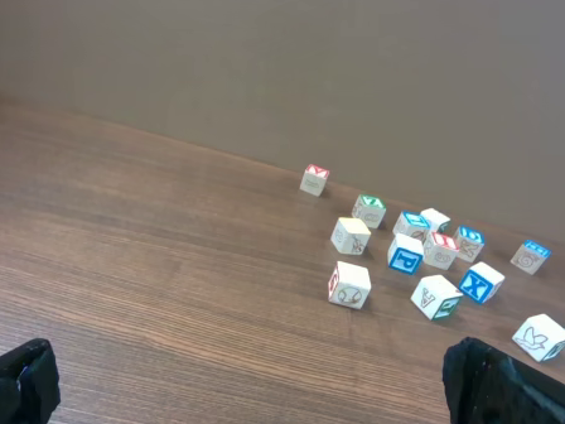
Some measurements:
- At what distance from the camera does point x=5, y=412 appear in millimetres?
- 74 mm
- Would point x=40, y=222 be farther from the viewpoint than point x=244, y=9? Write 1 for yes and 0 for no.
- 0
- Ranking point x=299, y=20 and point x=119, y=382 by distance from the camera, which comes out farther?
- point x=299, y=20
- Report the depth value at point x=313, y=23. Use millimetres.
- 519 mm
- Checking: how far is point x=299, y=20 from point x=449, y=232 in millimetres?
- 353 mm
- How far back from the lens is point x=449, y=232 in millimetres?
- 592 mm
